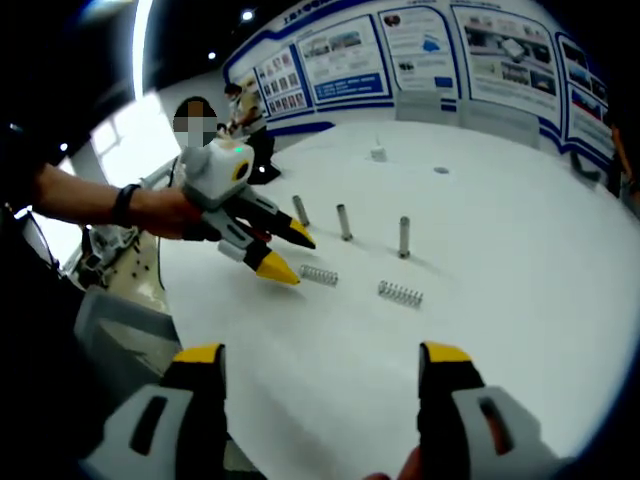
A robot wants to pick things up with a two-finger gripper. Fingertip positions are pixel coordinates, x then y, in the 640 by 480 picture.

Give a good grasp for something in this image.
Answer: [[312, 285], [323, 266]]

